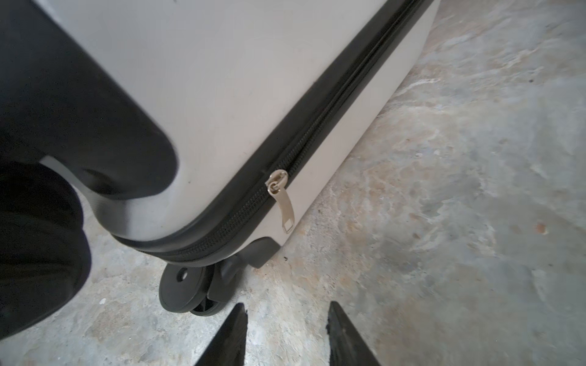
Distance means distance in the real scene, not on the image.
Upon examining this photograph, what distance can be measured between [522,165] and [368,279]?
171 mm

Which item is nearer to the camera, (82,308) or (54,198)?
(54,198)

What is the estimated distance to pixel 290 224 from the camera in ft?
0.570

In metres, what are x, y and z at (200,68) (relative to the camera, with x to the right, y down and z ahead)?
(-0.030, -0.045, 0.076)

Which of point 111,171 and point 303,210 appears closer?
point 111,171

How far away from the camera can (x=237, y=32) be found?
0.260 ft

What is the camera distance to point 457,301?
15.9cm

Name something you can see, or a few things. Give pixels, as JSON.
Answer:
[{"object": "closed black zipper band", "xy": [316, 127]}]

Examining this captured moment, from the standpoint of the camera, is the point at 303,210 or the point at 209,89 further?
the point at 303,210

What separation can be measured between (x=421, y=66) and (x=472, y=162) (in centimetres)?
14.6

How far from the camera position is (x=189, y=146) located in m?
0.086

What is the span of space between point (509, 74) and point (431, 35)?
113mm

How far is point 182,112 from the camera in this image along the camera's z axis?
3.07 inches

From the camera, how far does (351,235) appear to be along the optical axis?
203mm

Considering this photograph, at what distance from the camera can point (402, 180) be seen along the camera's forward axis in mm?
212

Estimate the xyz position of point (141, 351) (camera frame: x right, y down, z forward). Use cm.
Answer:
(-14.8, 15.2, 21.5)

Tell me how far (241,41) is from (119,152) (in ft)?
0.205

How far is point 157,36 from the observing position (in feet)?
0.210
